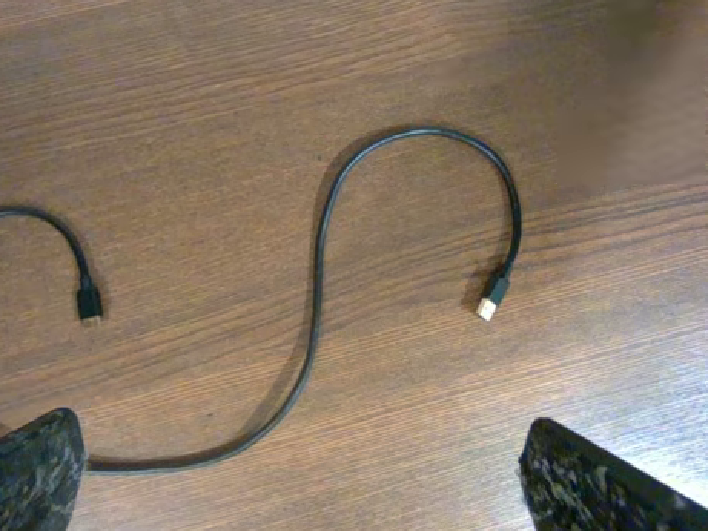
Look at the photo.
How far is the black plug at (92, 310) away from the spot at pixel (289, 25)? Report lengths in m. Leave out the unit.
0.250
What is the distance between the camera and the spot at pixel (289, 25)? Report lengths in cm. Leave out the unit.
36.8
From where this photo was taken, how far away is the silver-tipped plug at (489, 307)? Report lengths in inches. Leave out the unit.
13.5
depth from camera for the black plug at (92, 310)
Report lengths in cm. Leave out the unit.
32.4
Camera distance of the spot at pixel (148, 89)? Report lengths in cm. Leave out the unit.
35.2
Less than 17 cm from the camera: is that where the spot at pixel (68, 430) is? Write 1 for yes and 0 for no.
1
